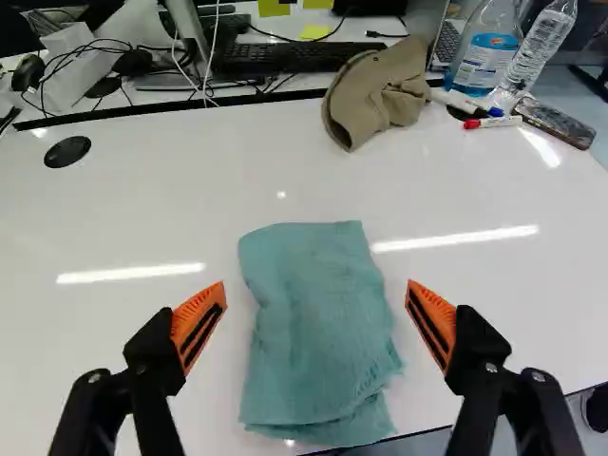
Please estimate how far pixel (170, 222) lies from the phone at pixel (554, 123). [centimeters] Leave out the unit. 75.6
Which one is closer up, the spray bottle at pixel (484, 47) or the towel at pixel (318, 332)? towel
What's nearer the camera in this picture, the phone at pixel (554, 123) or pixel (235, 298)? pixel (235, 298)
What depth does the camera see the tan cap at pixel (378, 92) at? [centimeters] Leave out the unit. 44.9
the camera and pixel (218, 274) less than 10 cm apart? no
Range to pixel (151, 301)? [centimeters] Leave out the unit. 28.6
